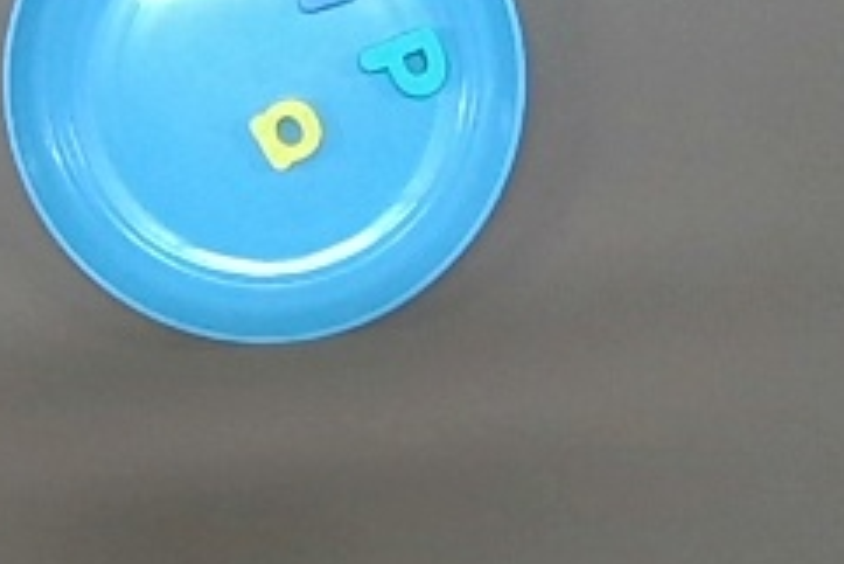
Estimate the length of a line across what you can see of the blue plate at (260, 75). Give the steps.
Physical size ≈ 19.6 cm
Edge pixels: (5, 82), (523, 82)
Size in the image = 523 − 5 = 518 px
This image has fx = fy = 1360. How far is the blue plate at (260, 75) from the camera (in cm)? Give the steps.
Distance = focal length × physical size ÷ size in the image = 1360 × 19.6 ÷ 518 = 51.5 cm
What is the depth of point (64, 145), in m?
0.527
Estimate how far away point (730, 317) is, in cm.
55.0
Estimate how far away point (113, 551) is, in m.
0.565
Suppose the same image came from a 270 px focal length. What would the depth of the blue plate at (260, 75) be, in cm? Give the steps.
Distance = focal length × physical size ÷ size in the image = 270 × 19.6 ÷ 518 = 10.2 cm
